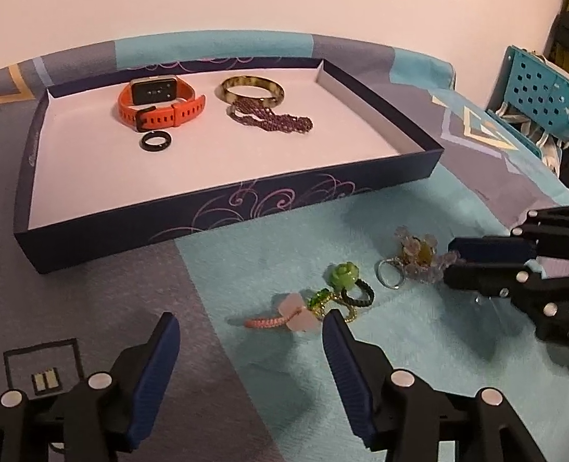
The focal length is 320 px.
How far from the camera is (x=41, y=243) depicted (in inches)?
4.62

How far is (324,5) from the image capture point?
362 mm

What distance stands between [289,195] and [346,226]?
0.042 meters

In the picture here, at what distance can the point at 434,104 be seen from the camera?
405mm

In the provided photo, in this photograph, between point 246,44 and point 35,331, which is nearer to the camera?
point 35,331

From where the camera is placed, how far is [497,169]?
31.4 centimetres

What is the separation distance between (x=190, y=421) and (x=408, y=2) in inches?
23.84

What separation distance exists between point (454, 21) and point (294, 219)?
2.005 feet

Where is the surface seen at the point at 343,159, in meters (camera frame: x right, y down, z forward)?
(0.047, -0.056, 0.245)

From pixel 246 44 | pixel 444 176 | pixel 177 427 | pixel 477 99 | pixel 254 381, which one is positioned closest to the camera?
pixel 177 427

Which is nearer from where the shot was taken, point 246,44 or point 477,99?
point 246,44

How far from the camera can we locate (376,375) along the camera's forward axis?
0.266ft

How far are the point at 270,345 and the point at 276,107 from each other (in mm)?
220

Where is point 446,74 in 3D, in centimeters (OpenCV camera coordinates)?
(34.1, -31.7, 54.0)

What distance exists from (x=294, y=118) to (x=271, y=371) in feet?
0.683

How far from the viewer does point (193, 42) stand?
0.307 metres

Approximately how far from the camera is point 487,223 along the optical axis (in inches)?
9.23

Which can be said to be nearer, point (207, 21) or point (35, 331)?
point (35, 331)

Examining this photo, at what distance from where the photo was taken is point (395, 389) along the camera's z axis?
0.072 metres

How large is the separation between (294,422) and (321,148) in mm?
198

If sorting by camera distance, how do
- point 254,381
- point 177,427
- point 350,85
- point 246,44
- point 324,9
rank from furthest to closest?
1. point 324,9
2. point 246,44
3. point 350,85
4. point 254,381
5. point 177,427

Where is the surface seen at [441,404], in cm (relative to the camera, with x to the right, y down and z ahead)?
(4.3, 4.6, 6.9)

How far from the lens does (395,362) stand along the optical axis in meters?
0.140
